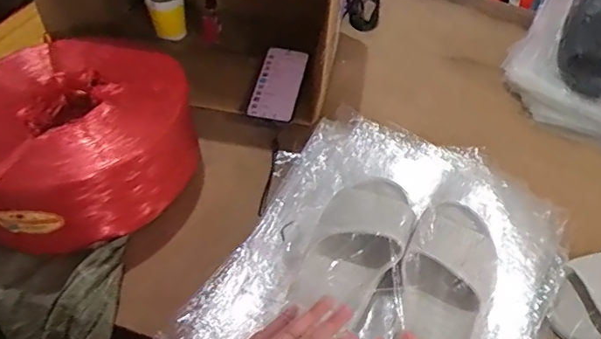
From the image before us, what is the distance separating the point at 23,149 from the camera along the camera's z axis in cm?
58.4

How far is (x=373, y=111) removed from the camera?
0.843 m

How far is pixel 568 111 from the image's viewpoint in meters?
0.839

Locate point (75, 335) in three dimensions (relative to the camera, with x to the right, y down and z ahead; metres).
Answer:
(-0.248, 0.186, 0.580)

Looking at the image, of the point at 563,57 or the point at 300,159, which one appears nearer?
the point at 300,159

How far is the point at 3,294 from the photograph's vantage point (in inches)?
23.72

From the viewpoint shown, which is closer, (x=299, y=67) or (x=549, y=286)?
(x=549, y=286)

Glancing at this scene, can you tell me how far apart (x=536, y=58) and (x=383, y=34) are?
29.8 cm

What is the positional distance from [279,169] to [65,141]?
0.273 meters

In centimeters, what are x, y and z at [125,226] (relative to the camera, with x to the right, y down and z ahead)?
(-21.5, 7.2, 64.3)

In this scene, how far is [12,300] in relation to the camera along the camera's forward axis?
0.606 m

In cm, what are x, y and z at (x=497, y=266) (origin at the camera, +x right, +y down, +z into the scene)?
(24.9, 12.2, 59.9)

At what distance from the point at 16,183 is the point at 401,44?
68.9cm

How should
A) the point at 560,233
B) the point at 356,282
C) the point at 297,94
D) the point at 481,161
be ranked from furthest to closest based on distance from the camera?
the point at 297,94 → the point at 481,161 → the point at 560,233 → the point at 356,282

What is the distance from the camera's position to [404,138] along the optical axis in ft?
2.457

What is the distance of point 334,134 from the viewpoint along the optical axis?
725mm

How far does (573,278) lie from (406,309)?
0.232 meters

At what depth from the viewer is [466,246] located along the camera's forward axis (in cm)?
58.0

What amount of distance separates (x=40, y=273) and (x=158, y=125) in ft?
0.719

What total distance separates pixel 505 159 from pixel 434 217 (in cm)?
23.6

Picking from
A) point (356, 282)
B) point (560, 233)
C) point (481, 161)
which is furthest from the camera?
point (481, 161)

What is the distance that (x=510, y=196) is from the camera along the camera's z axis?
0.677 metres

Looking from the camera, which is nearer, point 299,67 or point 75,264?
point 75,264
